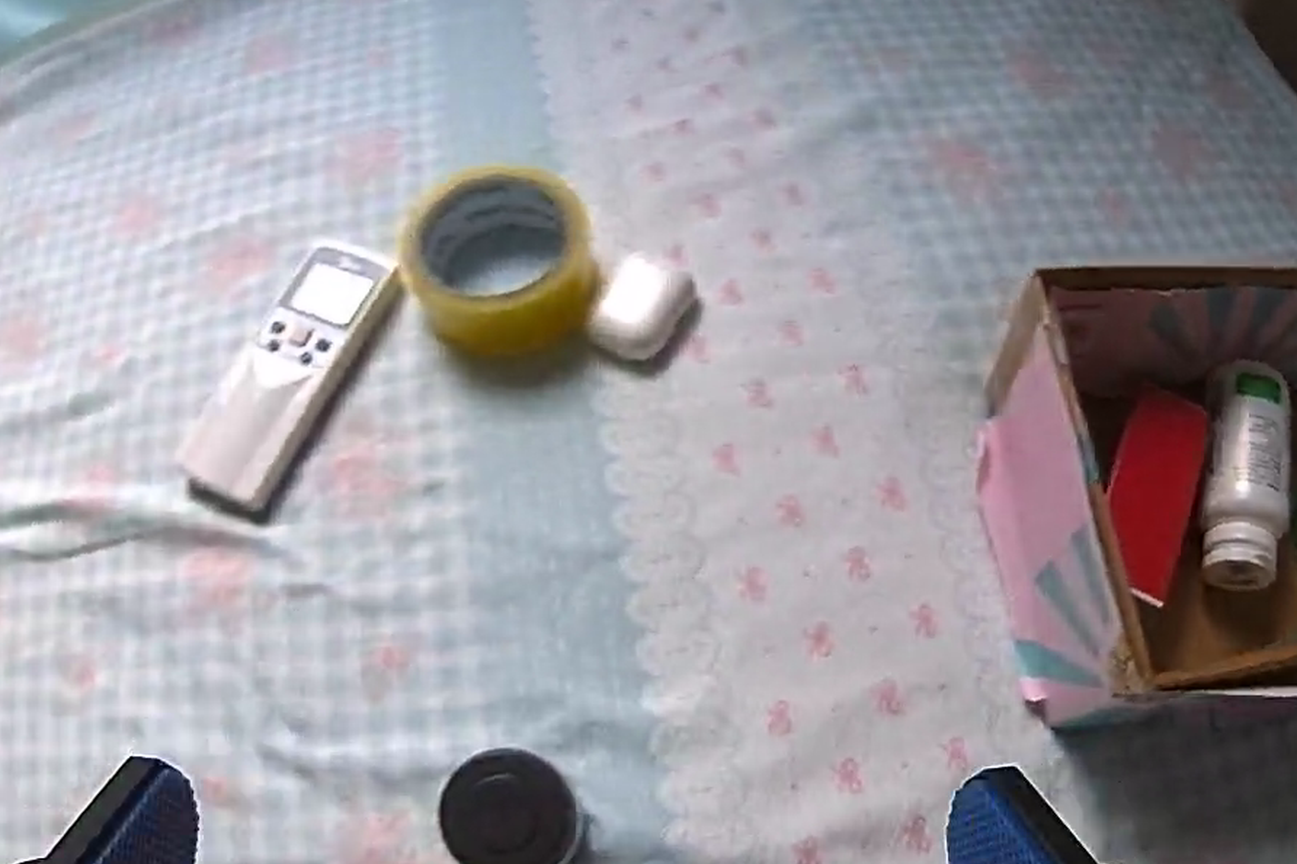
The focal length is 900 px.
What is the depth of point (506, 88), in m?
0.528
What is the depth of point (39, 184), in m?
0.561
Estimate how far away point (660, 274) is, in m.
0.441
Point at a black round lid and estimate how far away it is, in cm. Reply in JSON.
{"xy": [506, 809], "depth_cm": 32.5}
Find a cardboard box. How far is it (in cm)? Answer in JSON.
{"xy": [1088, 336], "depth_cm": 34.9}
